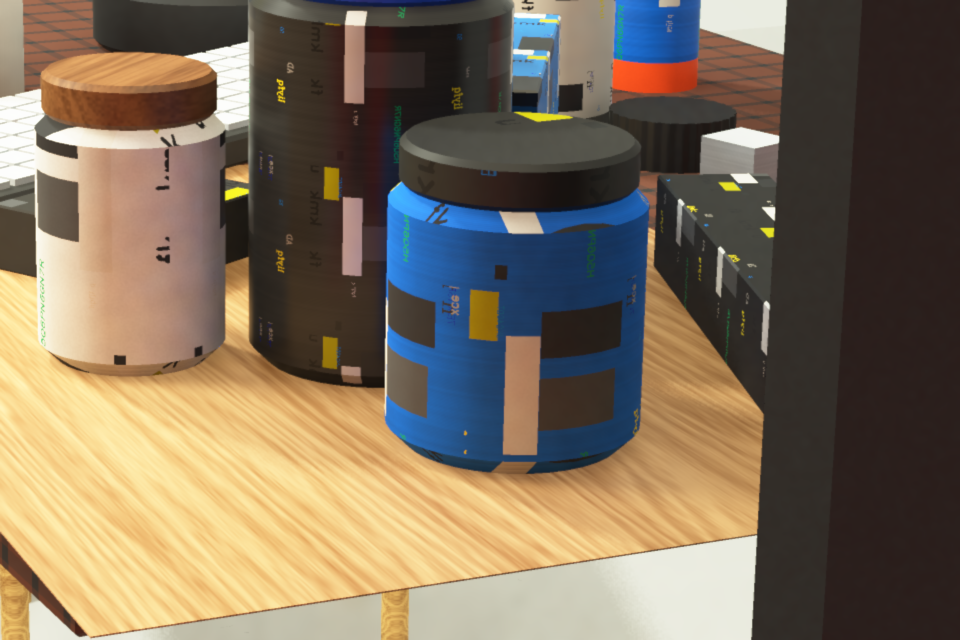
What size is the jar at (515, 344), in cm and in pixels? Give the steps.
Actual span ≈ 11.8 cm
Endpoints: (514, 473), (519, 112)
Apparent span = sqrt((519 - 514)^2 + (473 - 112)^2) = 361 px
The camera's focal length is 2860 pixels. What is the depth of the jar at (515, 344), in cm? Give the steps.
Depth = focal length * actual span / apparent span = 2860 * 11.8 / 361 = 93.5 cm
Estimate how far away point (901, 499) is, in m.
0.478
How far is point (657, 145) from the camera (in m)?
1.260
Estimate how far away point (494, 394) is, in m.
0.868
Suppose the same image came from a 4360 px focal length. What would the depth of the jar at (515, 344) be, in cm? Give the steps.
Depth = focal length * actual span / apparent span = 4360 * 11.8 / 361 = 142.5 cm
